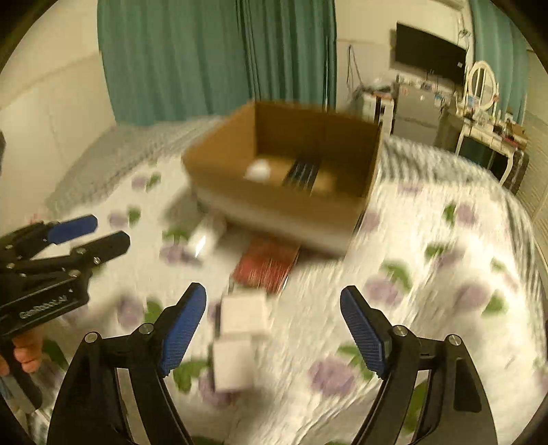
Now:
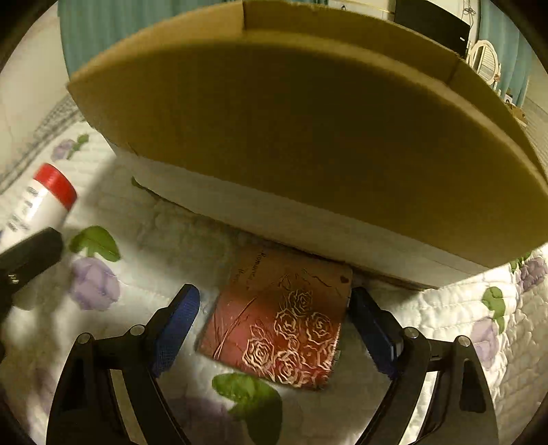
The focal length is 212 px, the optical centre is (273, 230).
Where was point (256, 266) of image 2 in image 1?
[257, 244]
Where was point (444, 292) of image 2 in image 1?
[349, 260]
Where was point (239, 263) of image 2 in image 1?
[250, 244]
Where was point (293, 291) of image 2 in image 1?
[270, 252]
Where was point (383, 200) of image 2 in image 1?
[285, 211]
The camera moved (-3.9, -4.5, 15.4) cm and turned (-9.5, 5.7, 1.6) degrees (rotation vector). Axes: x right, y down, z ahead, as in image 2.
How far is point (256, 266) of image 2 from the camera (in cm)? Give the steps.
In image 1: (257, 244)
Lens distortion: small
Without the rotation = (257, 244) rotated by (9.5, -5.7, -1.6) degrees = (235, 209)
Disparity in y = 209 - 266 = -57 px
Pixels from centre = 209 - 230 = -21 px
Depth = (focal length × move down - pixels from centre × move ahead) / disparity = (212 × (-4.5) - (-21) × 15.4) / (-57) = (-954 - (-323.4)) / (-57) = -630.6 / (-57) = 11.1 cm
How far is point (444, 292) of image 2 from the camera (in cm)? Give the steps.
In image 1: (349, 260)
Lens distortion: too large to triangulate
Depth by eye ≈ 9.5 cm
